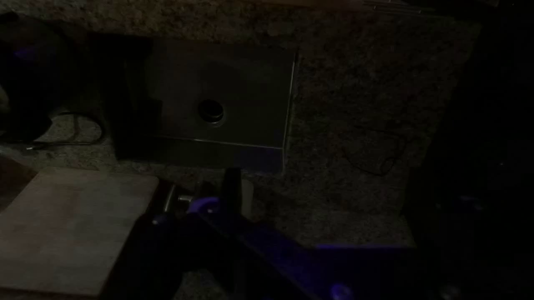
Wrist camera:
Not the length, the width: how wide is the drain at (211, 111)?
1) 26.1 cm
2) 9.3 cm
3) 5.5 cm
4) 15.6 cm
2
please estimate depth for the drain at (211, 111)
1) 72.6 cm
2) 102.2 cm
2
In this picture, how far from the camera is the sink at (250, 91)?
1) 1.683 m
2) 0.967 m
2
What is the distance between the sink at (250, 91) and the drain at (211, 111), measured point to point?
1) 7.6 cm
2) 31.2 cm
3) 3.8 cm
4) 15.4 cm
4
